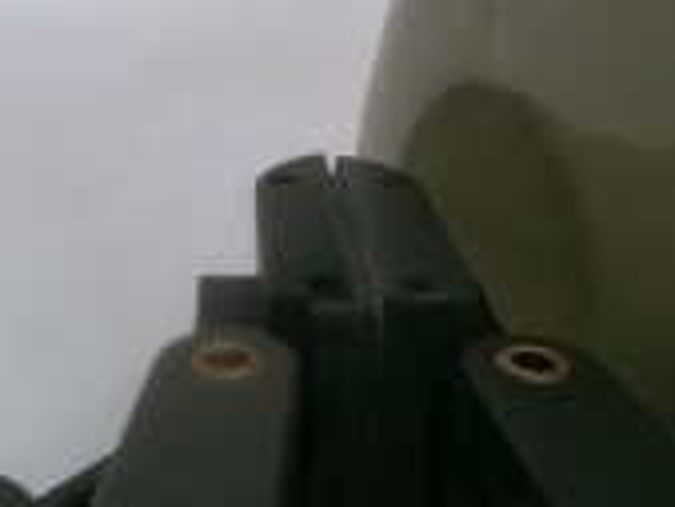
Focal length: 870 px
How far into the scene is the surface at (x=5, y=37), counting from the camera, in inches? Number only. 6.6
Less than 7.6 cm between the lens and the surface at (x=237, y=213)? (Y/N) N
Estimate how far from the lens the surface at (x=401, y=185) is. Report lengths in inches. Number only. 4.5
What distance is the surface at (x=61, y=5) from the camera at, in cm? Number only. 17.4
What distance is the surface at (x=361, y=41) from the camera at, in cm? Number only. 18.1
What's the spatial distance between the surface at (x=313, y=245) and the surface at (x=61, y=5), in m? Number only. 0.103
